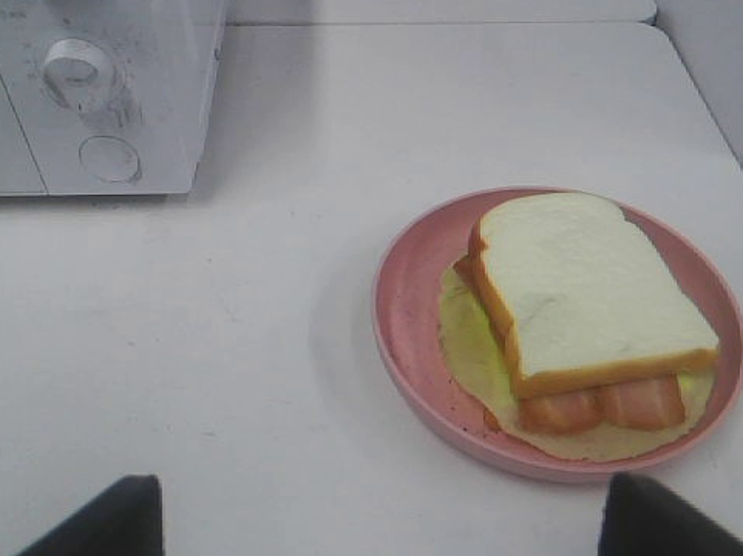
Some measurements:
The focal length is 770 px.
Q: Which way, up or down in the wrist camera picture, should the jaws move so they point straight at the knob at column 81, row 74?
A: Up.
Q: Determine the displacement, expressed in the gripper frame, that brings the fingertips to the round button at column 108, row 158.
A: Left 16.4 cm, up 0.1 cm, forward 39.3 cm.
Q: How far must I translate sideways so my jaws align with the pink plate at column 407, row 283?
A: Right 2.1 cm.
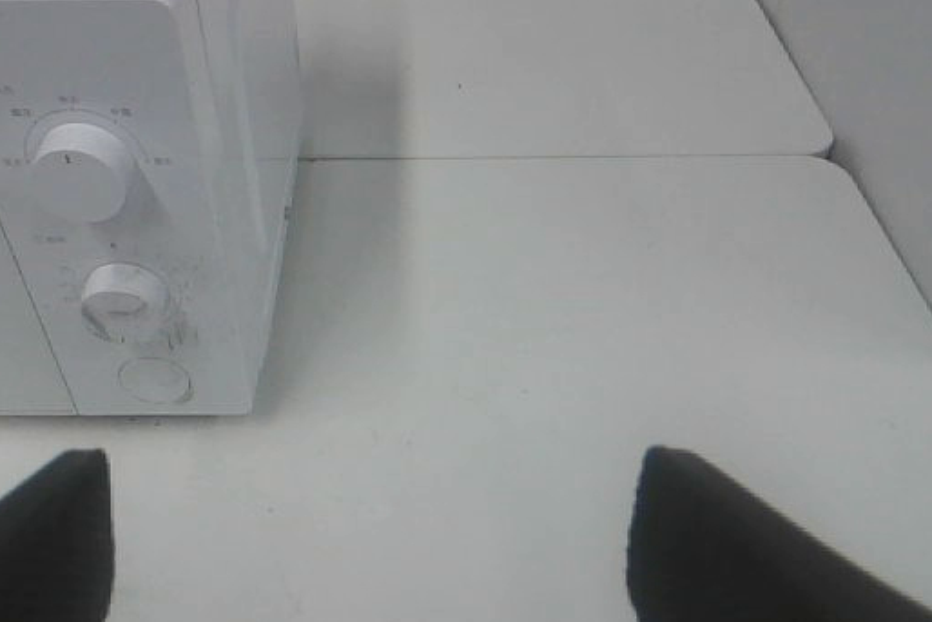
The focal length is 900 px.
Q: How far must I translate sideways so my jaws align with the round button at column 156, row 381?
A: Left 10.2 cm.
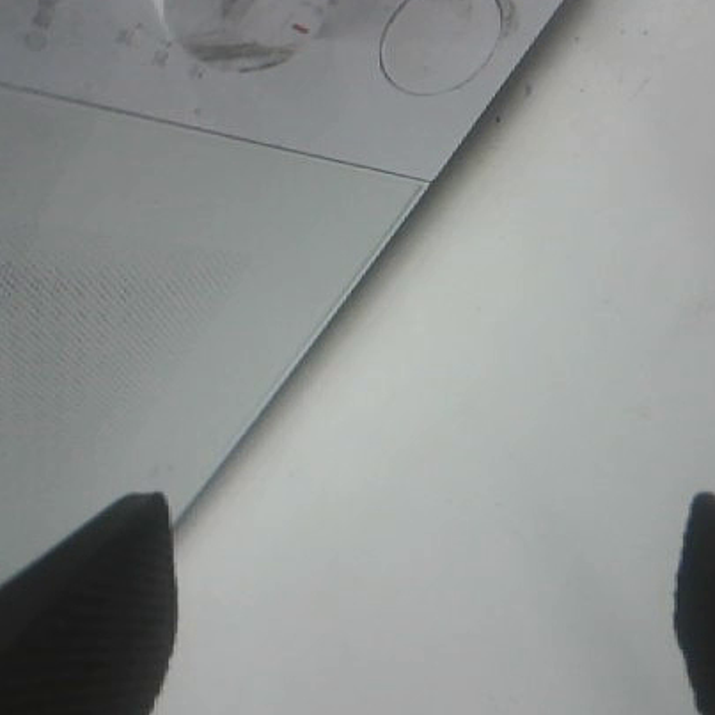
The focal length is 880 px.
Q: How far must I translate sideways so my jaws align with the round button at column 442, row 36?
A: Right 0.8 cm.
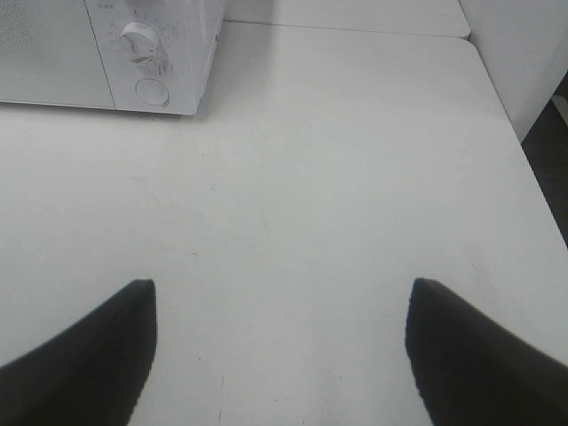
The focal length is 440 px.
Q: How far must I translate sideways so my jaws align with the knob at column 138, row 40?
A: Left 13.1 cm.
